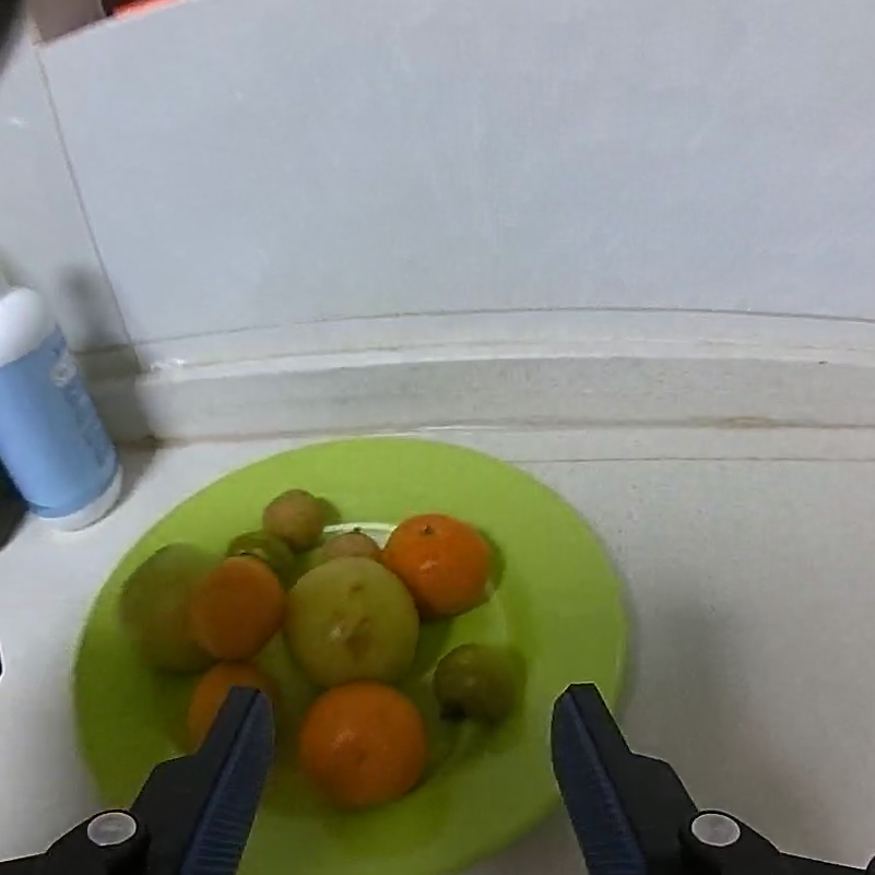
- Horizontally in the photo, is the path from the green fruit at (350, 612) to the lime green plate at (556, 612) to the right or to the left?
A) right
B) left
- A
- I need to know whether the green fruit at (350, 612) is too wide for fingers that open to 30 mm. Is it?
A) No
B) Yes
- B
